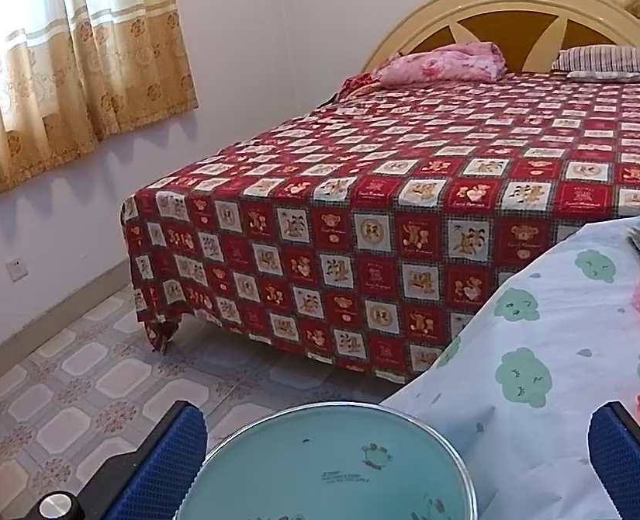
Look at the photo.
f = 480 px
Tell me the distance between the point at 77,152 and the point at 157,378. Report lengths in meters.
1.104 m
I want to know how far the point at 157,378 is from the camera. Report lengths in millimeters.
1531 mm
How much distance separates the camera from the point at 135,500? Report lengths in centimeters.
8.2 cm
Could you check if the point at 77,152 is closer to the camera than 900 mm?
no
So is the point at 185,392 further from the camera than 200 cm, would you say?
no
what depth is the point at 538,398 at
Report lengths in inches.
12.8 in
